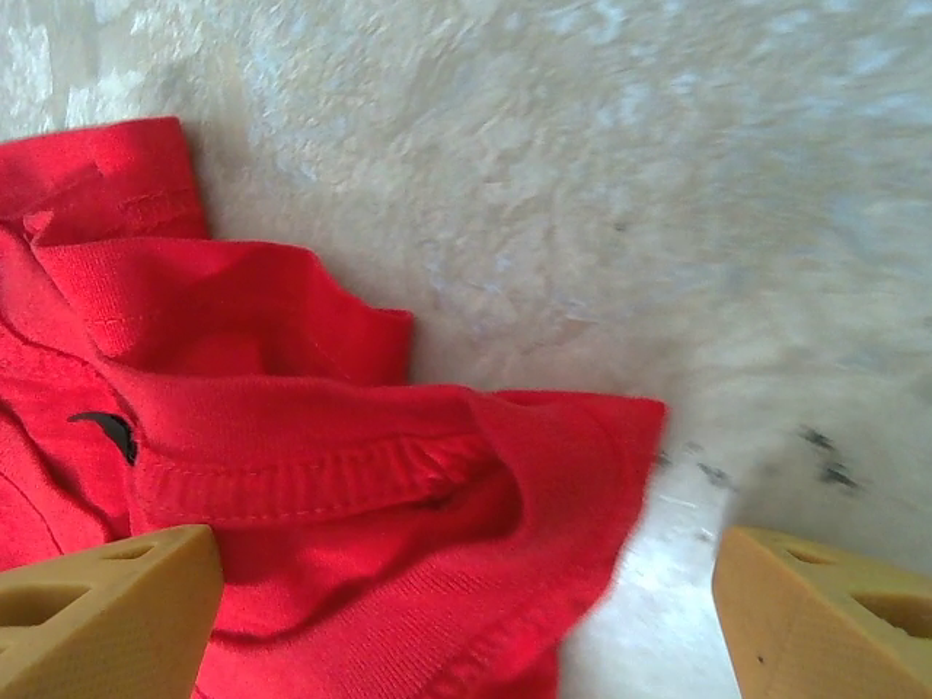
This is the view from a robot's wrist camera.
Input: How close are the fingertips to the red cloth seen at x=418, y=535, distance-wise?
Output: 9 millimeters away.
